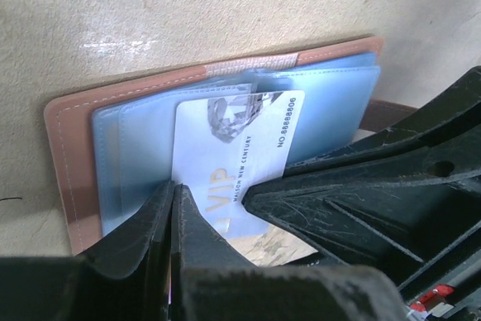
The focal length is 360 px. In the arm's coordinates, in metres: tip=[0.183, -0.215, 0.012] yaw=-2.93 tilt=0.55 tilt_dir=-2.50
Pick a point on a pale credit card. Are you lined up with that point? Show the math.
Pale credit card: at (234, 129)
Where the gripper would land: (162, 176)
Error right in the picture ≈ 0.029 m
Error up in the picture ≈ 0.021 m
Picture right, in the arm's axes = (cos(yaw), sin(yaw)) = (cos(-2.93), sin(-2.93)) = (-0.978, -0.210)
Picture up, in the arm's axes = (-sin(yaw), cos(yaw)) = (0.210, -0.978)
Move = error right × picture right + error up × picture up = 0.029 × (-0.978, -0.210) + 0.021 × (0.210, -0.978) = (-0.024, -0.027) m
New position = tip + move = (0.183, -0.215) + (-0.024, -0.027) = (0.159, -0.242) m
Length of the move = √((-0.024)² + (-0.027)²) = 0.036 m
Lined up (within 0.02 m)? 0.036 ≥ 0.02, so no
